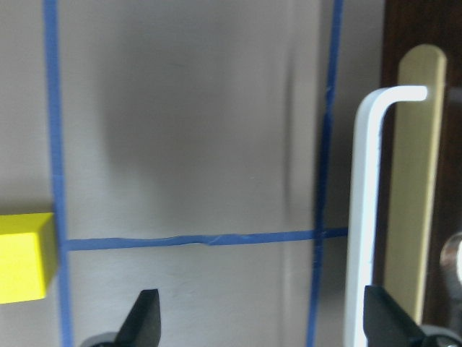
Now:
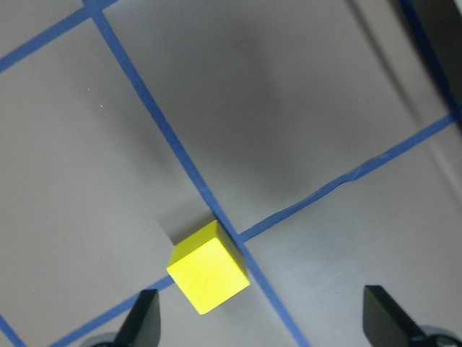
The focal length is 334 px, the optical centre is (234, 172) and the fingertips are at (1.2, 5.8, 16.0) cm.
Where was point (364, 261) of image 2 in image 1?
[175, 323]
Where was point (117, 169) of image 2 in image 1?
out of view
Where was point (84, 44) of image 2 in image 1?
out of view
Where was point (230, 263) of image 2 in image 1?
[35, 267]
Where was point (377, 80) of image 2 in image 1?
[276, 172]
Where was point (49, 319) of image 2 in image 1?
out of view
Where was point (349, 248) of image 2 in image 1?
[169, 305]
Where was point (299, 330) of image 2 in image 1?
out of view
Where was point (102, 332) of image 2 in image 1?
out of view
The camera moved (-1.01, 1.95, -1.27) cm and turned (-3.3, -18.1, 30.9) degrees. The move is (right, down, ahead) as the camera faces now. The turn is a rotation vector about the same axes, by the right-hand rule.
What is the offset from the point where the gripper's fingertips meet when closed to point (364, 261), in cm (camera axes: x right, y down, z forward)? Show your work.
Same point in image 1: (175, 323)
Lens distortion: small
Without the rotation = (175, 323) rotated by (3.3, 18.1, -30.9) degrees = (358, 286)
Parallax in y = 286 − 261 = 25 px
Pixels from centre = 286 − 172 = 114 px
Depth = (focal length × move down − pixels from centre × move ahead) ÷ parallax = (334 × 1.95 − 114 × (-1.27)) ÷ 25 = (651.3 − (-144.78)) ÷ 25 = 796.08 ÷ 25 = 31.8 cm
Right of the camera = (x − centre x) × depth ÷ focal length = (364 − 234) × 31.8 ÷ 334 = 12.4 cm
Down from the camera = (y − centre y) × depth ÷ focal length = (261 − 172) × 31.8 ÷ 334 = 8.5 cm
From the fingertips = (right, down, depth) − fingertips = (12.4, 8.5, 31.8) − (1.2, 5.8, 16.0) = (11.2, 2.7, 15.8) cm
Between the fingers? no
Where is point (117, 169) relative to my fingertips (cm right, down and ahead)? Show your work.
Same point in image 1: out of view, so can't triangulate
Depth ≈ 30.2 cm
Right of the camera = (x − centre x) × depth ÷ focal length = (117 − 234) × 30.2 ÷ 334 = -10.6 cm
Down from the camera = (y − centre y) × depth ÷ focal length = (169 − 172) × 30.2 ÷ 334 = -0.3 cm
From the fingertips = (right, down, depth) − fingertips = (-10.6, -0.3, 30.2) − (1.2, 5.8, 16.0) = (-11.8, -6.1, 14.2) cm
Between the fingers? no
